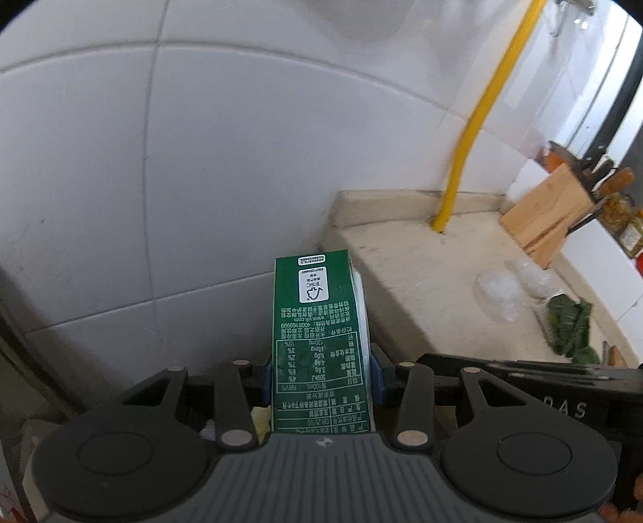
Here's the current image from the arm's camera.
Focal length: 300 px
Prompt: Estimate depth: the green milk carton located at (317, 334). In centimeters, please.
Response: 12.9 cm

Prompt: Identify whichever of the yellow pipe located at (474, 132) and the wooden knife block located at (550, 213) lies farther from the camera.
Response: The wooden knife block

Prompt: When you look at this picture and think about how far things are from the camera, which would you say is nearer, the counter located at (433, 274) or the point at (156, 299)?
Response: The point at (156, 299)

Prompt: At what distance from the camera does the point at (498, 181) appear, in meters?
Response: 0.566 m

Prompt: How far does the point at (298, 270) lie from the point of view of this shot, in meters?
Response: 0.150 m

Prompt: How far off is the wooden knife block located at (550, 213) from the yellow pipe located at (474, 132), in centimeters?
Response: 30.1 cm

